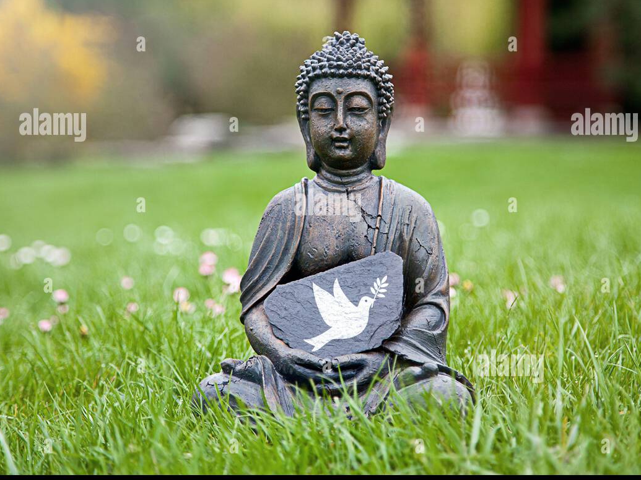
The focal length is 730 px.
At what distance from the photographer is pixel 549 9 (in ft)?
61.4

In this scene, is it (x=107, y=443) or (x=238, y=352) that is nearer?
(x=107, y=443)

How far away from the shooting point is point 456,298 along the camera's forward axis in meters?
4.29

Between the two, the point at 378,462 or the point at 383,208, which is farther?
the point at 383,208

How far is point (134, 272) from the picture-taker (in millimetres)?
5786

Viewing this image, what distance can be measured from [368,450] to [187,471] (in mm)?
640

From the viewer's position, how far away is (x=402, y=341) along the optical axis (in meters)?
3.00

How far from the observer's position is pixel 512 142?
14722 millimetres

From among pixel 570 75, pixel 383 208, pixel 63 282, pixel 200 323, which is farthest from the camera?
pixel 570 75

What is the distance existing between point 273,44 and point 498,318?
2506 centimetres

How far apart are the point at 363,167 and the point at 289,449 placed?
128 centimetres

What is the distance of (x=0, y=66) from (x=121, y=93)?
161 inches

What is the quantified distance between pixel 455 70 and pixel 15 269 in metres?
11.5

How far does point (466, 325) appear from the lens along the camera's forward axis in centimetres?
389

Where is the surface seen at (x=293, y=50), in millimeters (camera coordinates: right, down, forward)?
(-1005, -7164, 27582)

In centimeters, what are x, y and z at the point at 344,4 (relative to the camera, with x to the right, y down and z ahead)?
(52, -525, 1621)

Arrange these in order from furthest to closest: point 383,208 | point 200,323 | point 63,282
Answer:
point 63,282, point 200,323, point 383,208

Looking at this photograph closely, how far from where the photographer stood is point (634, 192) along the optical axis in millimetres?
10242

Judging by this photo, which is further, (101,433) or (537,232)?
(537,232)

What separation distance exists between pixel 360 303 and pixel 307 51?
25163 mm

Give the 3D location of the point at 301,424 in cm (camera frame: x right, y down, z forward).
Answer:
(-7, 68, 272)

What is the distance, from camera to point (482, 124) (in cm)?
1643

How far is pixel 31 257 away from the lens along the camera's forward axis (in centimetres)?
632
